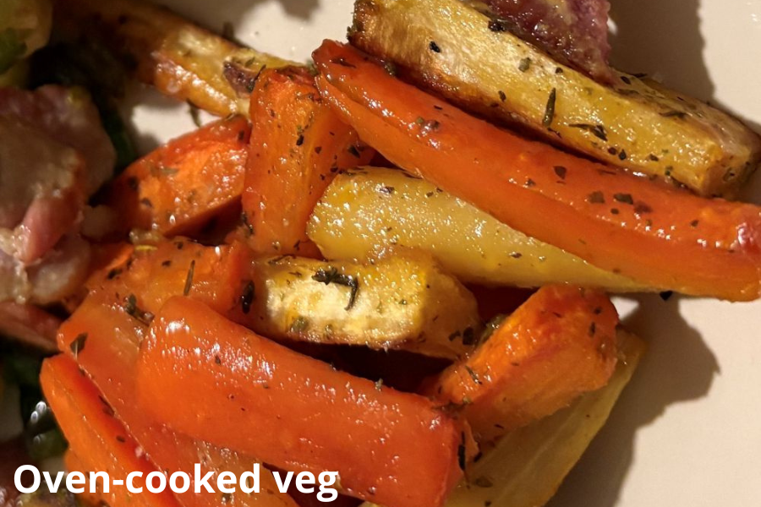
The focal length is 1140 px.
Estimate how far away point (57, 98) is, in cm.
23.7
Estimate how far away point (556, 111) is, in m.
0.18
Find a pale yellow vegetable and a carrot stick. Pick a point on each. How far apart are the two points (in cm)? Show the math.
Pale yellow vegetable: pixel (440, 234), depth ≈ 18.9 cm
Carrot stick: pixel (533, 362), depth ≈ 17.9 cm
Gap across the image ≈ 2.5 cm
Depth gap = 18.9 - 17.9 = 1.0 cm
Total distance = √(gap across the image² + depth gap²) = √(2.5² + 1.0²) = 2.7 cm
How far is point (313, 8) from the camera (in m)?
0.23
